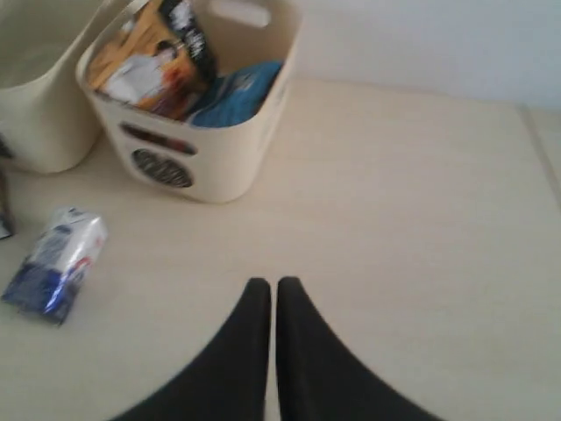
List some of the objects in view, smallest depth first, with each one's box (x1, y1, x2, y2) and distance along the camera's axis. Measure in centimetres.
blue and white package: [2, 208, 108, 324]; 37.7 cm
white plastic bin: [77, 0, 301, 203]; 41.8 cm
orange snack bag: [88, 0, 217, 118]; 42.7 cm
white plastic bin: [0, 0, 129, 173]; 42.9 cm
blue and white package: [187, 61, 282, 128]; 45.1 cm

